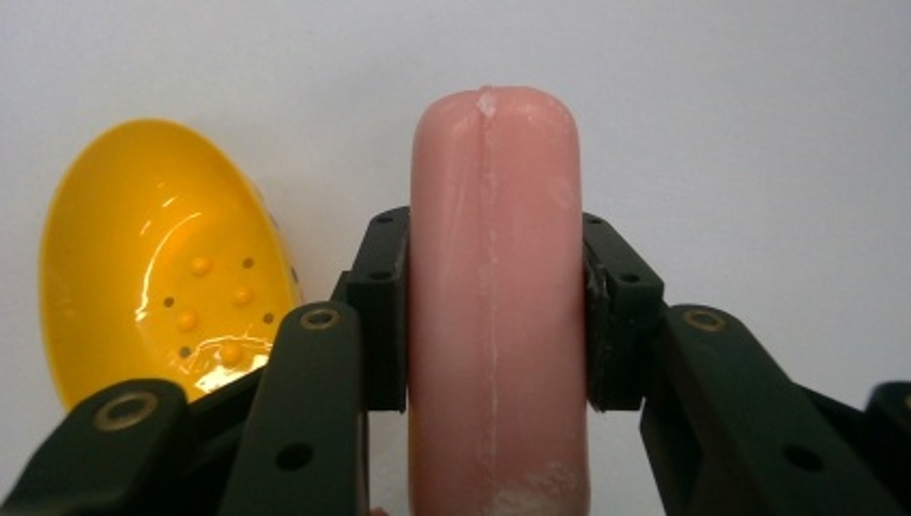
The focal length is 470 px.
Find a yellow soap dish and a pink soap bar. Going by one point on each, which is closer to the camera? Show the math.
Yellow soap dish: at (151, 259), depth ≈ 17.3 cm
Pink soap bar: at (497, 291), depth ≈ 7.2 cm
Comparison: 7.2 < 17.3
Closer to the camera: pink soap bar
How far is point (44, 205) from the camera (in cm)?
20.7
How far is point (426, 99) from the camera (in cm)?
23.0
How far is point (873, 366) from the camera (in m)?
0.199
